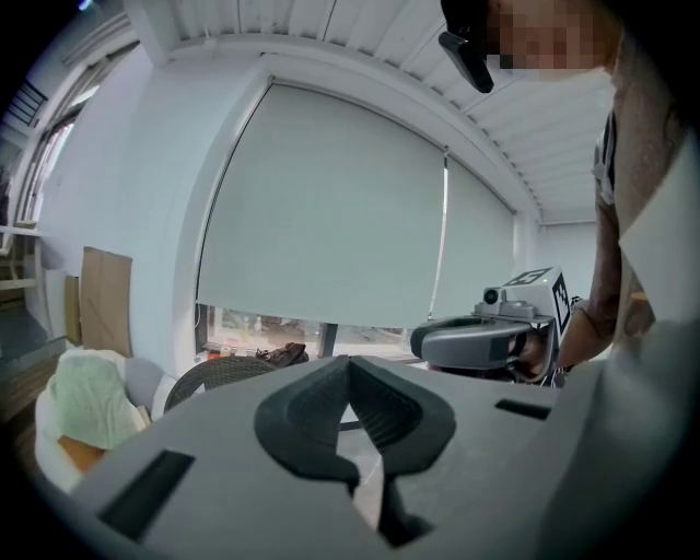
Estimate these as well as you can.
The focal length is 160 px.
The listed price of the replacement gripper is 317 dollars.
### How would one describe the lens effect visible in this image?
Fisheye distortion with dark corners

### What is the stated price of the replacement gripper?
The stated price of the replacement gripper is 317 dollars.

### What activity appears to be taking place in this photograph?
A person appears to be handling a hand-held gripper device fitted with a camera.

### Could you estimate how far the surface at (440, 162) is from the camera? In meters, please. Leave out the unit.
1.31

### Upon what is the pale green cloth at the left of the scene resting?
On a white chair-like seat

